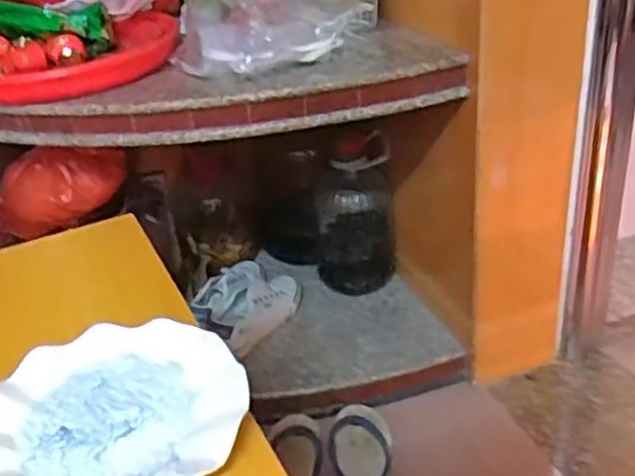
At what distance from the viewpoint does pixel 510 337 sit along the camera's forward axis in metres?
1.26

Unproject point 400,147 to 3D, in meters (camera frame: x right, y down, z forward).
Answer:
(0.152, -0.165, 1.305)

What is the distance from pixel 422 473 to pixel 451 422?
11.3 cm

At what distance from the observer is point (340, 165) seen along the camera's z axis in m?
1.35

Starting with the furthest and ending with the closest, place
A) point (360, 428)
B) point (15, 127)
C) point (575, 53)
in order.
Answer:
point (575, 53) → point (360, 428) → point (15, 127)

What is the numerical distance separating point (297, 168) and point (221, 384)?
980 millimetres

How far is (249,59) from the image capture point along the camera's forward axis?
38.03 inches

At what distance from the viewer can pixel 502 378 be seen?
127.5 cm

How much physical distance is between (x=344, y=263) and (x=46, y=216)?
1.897 ft

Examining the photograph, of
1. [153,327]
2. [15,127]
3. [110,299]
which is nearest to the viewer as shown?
[153,327]

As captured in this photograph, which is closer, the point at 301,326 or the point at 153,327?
the point at 153,327

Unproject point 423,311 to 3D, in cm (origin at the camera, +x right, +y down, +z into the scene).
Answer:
(20.8, 14.5, 140.7)

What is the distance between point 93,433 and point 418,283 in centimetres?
103.2

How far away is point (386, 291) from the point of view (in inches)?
56.72

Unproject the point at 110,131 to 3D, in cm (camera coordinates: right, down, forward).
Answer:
(-28.8, -14.8, 98.9)

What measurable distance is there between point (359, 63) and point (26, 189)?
0.57 meters

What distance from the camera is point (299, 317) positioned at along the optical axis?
1.39m

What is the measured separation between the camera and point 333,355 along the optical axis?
4.251 feet

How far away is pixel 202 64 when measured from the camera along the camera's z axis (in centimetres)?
102.0

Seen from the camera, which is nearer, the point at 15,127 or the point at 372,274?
the point at 15,127

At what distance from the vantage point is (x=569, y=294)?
130.5 cm

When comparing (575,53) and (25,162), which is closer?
(25,162)

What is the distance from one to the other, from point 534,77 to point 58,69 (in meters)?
0.86
